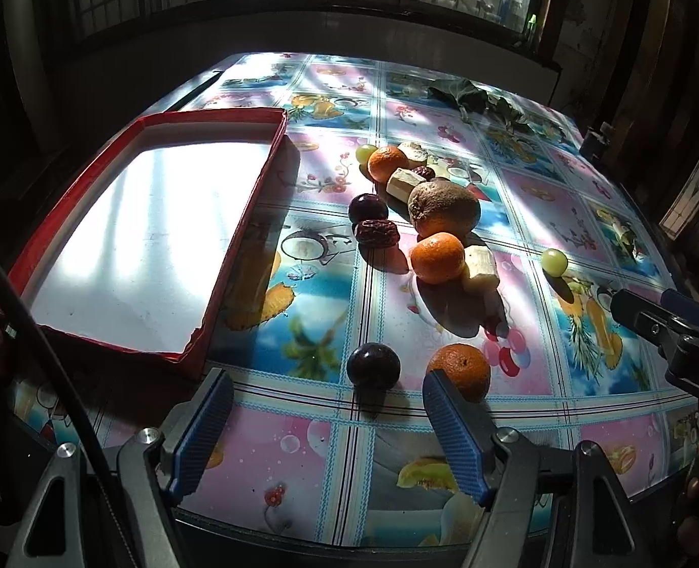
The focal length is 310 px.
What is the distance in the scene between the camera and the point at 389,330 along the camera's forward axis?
19.0cm

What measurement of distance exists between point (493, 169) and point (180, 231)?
341 mm

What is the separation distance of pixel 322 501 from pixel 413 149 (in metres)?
0.30

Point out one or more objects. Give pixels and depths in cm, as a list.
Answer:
- orange (459, 370): 14.5 cm
- brown kiwi (444, 210): 21.3 cm
- dark plum (374, 365): 15.4 cm
- shallow red box (180, 217): 22.8 cm
- red date (377, 234): 21.6 cm

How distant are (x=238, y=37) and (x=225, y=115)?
117.7cm

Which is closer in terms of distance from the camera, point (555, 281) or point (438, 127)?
point (555, 281)

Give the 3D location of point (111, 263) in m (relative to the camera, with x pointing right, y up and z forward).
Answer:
(-0.183, 0.017, 0.191)

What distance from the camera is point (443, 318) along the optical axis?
19.9 cm

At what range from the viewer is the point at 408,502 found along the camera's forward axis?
0.13 m

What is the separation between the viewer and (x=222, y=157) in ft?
0.93

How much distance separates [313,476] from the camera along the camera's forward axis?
13.1cm

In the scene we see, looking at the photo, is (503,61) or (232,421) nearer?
(232,421)

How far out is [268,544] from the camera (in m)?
0.11

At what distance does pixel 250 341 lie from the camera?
17.5 centimetres

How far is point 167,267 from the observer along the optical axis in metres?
0.20

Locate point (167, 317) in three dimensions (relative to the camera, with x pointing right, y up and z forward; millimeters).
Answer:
(-115, -21, 173)

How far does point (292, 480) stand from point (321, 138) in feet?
1.07

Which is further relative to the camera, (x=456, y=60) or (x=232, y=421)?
(x=456, y=60)
